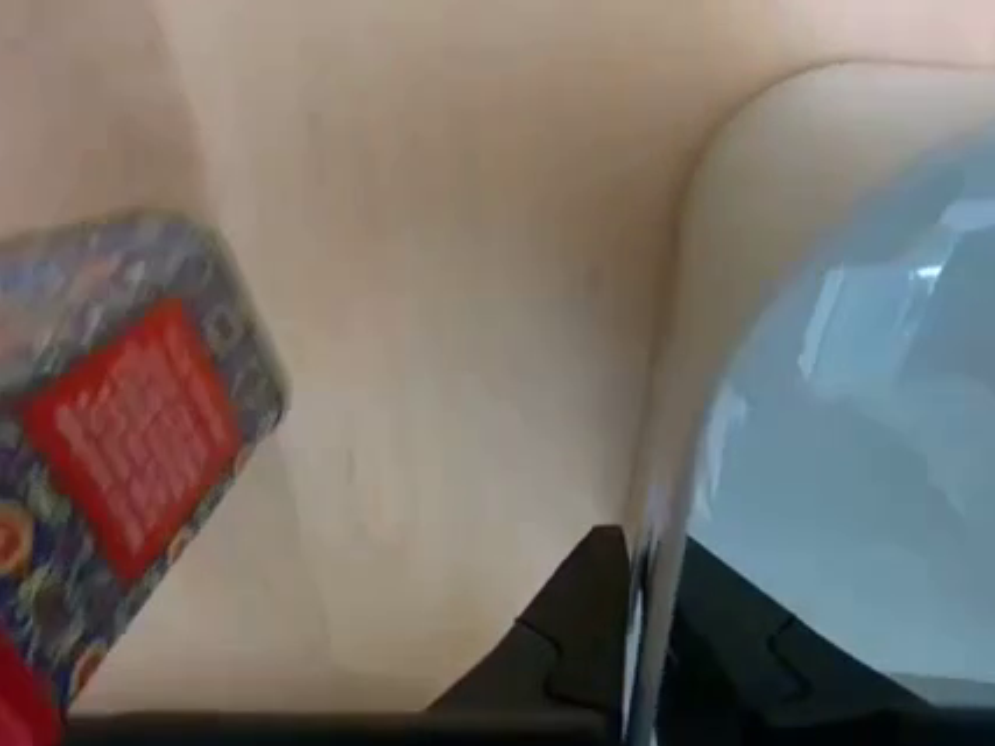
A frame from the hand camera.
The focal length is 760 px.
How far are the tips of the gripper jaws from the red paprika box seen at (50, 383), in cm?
7.9 cm
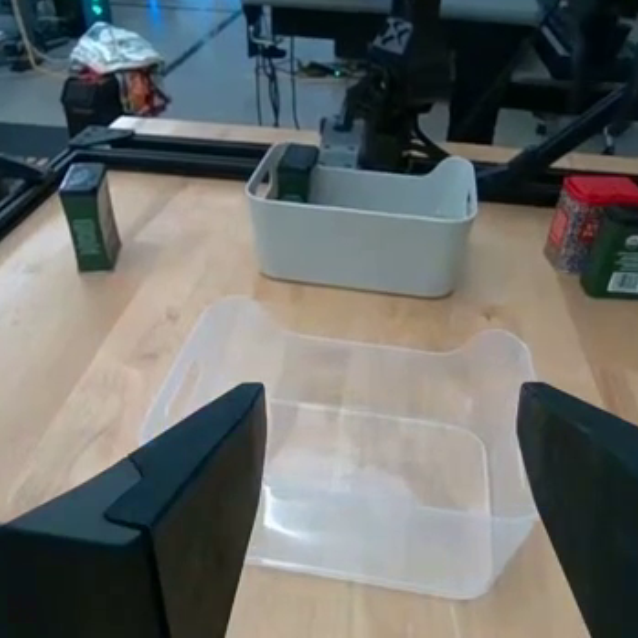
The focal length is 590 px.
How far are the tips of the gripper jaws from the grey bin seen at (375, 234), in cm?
38.6 cm
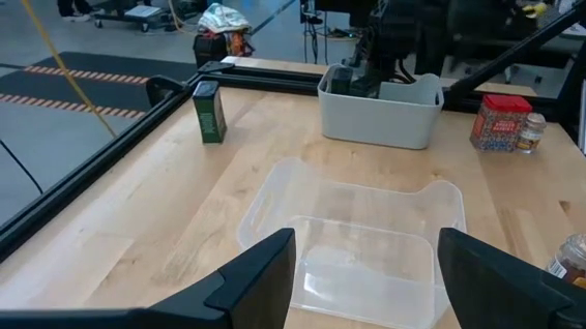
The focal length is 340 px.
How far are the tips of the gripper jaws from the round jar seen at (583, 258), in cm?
31.4 cm
